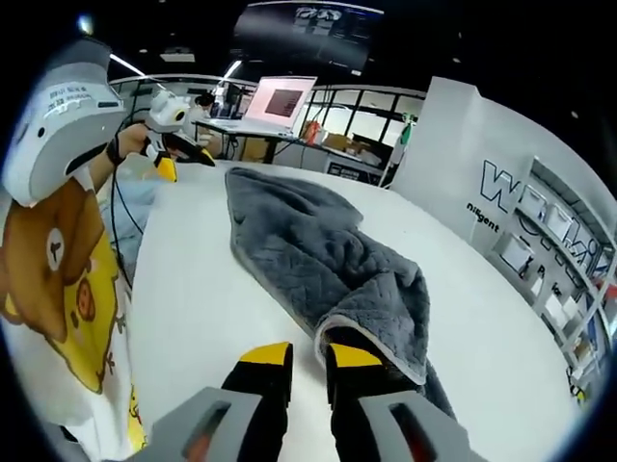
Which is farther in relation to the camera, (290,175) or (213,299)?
(290,175)

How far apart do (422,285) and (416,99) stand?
4067 millimetres

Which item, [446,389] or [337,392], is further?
[446,389]

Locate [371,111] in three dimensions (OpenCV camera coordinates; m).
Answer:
(1.315, -2.883, 3.480)

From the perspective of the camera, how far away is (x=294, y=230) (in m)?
0.270

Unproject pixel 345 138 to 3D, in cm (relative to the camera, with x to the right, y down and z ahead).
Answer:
(55.5, -168.1, 279.8)

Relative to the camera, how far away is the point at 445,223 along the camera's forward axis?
2369mm

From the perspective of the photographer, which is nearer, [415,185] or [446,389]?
[446,389]

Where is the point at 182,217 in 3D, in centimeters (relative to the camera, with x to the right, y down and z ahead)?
(-20.2, -4.7, 27.6)

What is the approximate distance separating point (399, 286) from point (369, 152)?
2884 millimetres

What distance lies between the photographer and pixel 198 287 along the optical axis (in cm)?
18.5

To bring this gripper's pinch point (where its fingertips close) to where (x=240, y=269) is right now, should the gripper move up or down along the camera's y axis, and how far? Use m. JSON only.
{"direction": "up", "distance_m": 0.028}

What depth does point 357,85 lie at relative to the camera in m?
3.497

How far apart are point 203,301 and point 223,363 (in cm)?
6.7

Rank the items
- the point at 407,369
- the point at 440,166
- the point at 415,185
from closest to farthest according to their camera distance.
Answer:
1. the point at 407,369
2. the point at 440,166
3. the point at 415,185

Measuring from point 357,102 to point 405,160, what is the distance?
2305 mm

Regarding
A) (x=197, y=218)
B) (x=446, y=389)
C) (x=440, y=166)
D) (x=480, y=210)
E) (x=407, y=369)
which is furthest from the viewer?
(x=440, y=166)

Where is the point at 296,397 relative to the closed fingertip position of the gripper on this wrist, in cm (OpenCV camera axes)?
(-2.2, 6.3, -0.1)

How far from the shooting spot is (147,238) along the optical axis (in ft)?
0.690

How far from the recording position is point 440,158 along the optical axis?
2205mm

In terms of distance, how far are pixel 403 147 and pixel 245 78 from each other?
4492mm

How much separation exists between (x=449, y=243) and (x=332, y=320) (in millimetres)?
737

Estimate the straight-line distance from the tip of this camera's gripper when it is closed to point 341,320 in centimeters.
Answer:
1.7

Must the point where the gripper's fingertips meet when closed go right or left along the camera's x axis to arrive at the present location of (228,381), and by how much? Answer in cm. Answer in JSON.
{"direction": "left", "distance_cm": 4.4}

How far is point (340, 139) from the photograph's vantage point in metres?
2.788

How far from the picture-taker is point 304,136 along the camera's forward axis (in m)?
2.267

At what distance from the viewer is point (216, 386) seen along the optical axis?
0.113 meters
